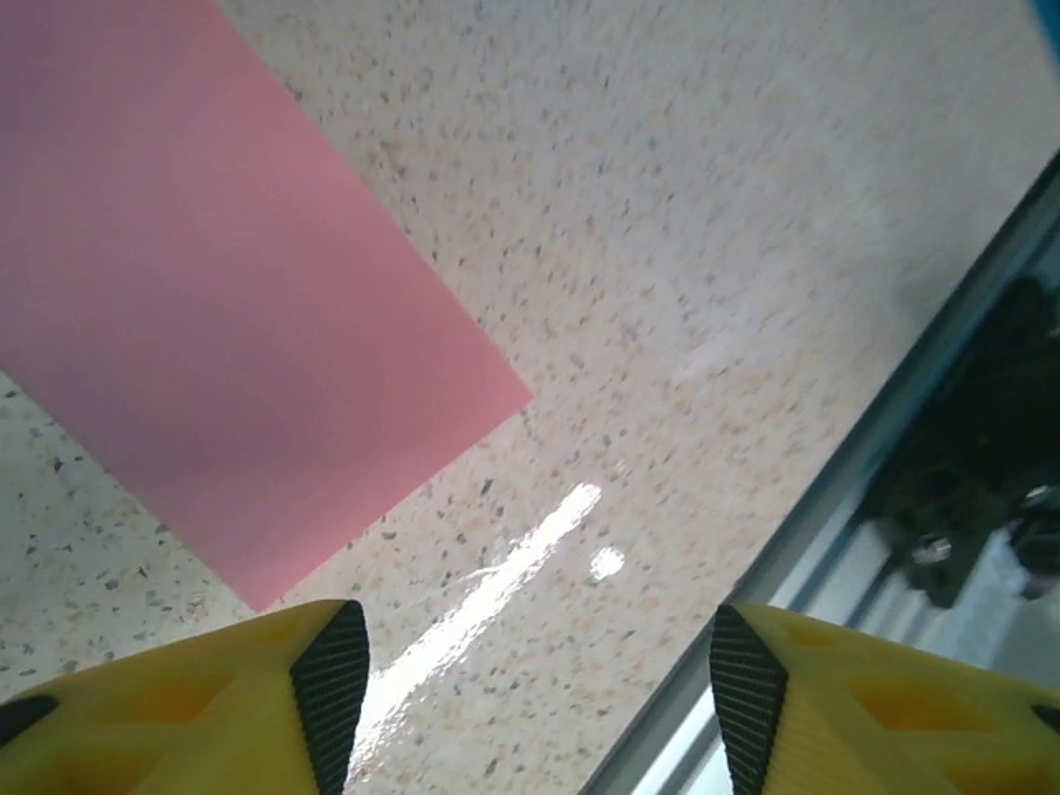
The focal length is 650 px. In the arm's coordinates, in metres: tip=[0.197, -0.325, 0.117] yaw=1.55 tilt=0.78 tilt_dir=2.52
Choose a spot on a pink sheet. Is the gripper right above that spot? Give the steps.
Pink sheet: at (219, 310)
Going straight down, the gripper lands at: (360, 561)
Offset right in the image ≈ -0.041 m
Offset up in the image ≈ 0.069 m
Image right, in the arm's axes = (cos(yaw), sin(yaw)) = (cos(1.55), sin(1.55)) = (0.021, 1.000)
Image up, in the arm's axes = (-sin(yaw), cos(yaw)) = (-1.000, 0.021)
Move = offset right · image right + offset up · image up = -0.041 · (0.021, 1.000) + 0.069 · (-1.000, 0.021) = (-0.070, -0.040) m
Target = tip + move = (0.197, -0.325) + (-0.070, -0.040) = (0.127, -0.365) m
Distance to move = √((-0.070)² + (-0.040)²) = 0.081 m
Lined up (within 0.02 m)? 0.081 ≥ 0.02, so no
